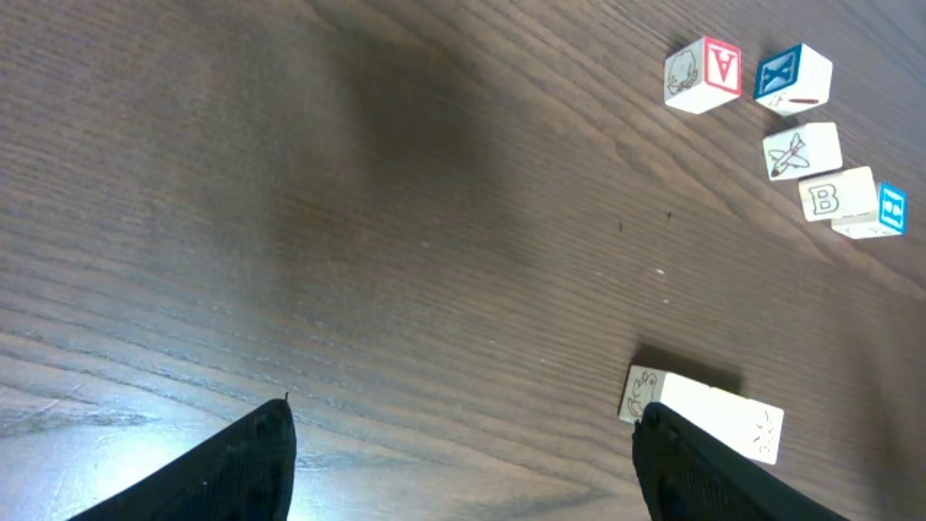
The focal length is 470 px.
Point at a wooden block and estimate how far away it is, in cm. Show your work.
Pixel: (802, 149)
Edge pixels: (796, 127), (807, 174)
Size in pixels = √((807 − 796)² + (174 − 127)²) = 48 px
Physical size ≈ 3.1 cm
Distance = focal length × physical size / size in pixels = 470 × 3.1 / 48 = 30.4 cm
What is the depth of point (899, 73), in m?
0.39
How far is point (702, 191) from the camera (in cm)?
29.5
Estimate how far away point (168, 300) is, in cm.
18.4
